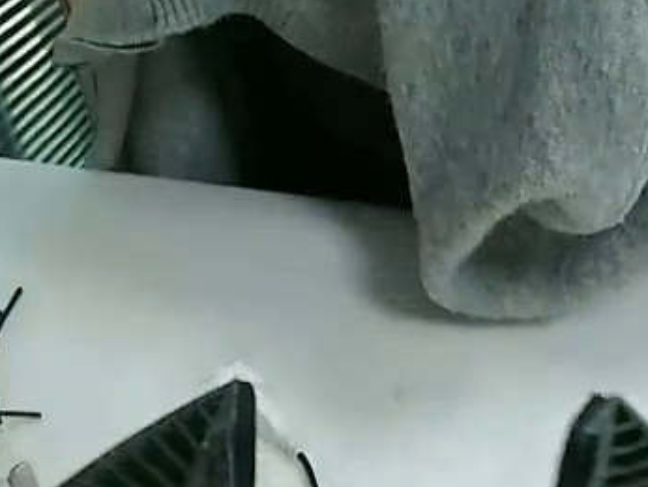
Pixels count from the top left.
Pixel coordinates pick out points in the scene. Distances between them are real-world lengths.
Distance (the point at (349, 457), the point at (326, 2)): 24.3 cm
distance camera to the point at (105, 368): 49.0 cm
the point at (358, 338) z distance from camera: 47.8 cm
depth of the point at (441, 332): 47.1 cm
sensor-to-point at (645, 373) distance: 43.4 cm
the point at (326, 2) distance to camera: 46.9 cm
